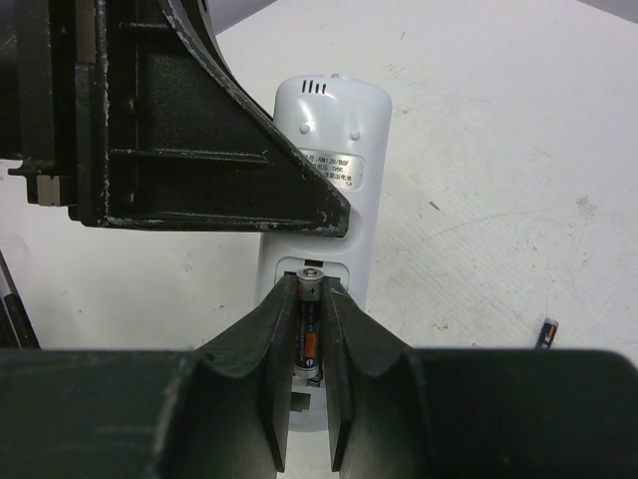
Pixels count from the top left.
How far is the dark grey battery @ column 306, row 353 from the end of the gripper fingers? Answer in a sentence.
That's about 2.4 cm.
